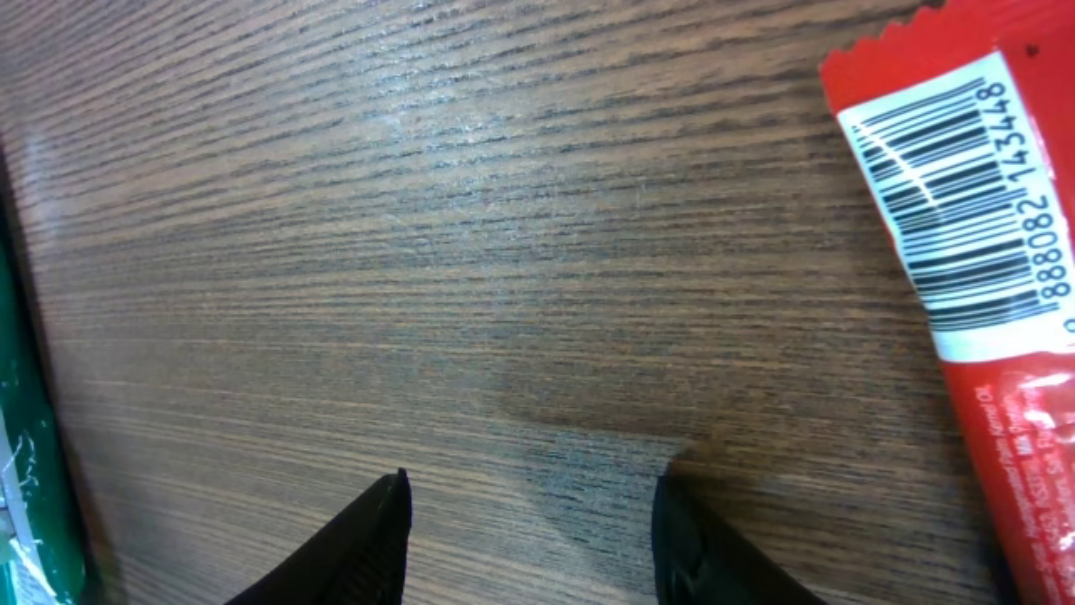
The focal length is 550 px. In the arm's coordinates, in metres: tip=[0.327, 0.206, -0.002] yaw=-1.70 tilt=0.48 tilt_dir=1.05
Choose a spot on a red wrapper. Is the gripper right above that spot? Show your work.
Red wrapper: pixel (991, 338)
Spot straight below the gripper: (558, 468)
Error right in the image ~ 0.057 m
Error up in the image ~ 0.039 m
Image right, in the arm's axes = (cos(yaw), sin(yaw)) = (cos(-1.70), sin(-1.70)) = (-0.129, -0.992)
Image up, in the arm's axes = (-sin(yaw), cos(yaw)) = (0.992, -0.129)
Move = error right * image right + error up * image up = 0.057 * (-0.129, -0.992) + 0.039 * (0.992, -0.129) = (0.031, -0.062) m
New position = tip + move = (0.327, 0.206) + (0.031, -0.062) = (0.358, 0.144) m
Length of the move = sqrt(0.031**2 + (-0.062)**2) = 0.069 m
Lined up (within 0.02 m)? 0.069 >= 0.02, so no
